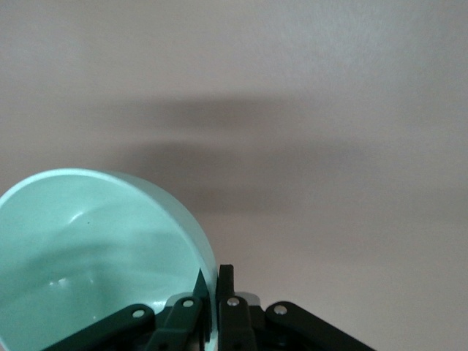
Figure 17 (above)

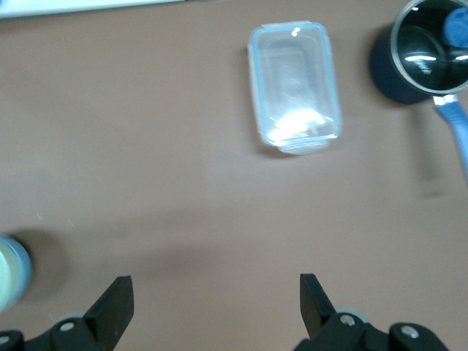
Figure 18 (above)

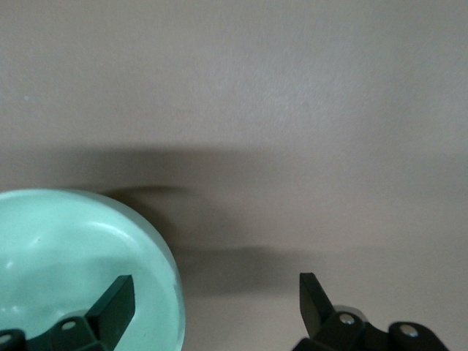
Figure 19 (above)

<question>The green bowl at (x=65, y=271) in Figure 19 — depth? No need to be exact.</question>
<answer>Somewhere near 18 cm.</answer>
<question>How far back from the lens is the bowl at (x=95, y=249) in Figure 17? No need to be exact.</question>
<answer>Looks like 18 cm.</answer>
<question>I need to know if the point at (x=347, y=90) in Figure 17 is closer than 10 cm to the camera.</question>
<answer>no</answer>
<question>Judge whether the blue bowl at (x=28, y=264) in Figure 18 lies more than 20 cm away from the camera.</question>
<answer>yes</answer>
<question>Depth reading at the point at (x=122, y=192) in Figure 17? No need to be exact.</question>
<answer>It's roughly 17 cm from the lens.</answer>
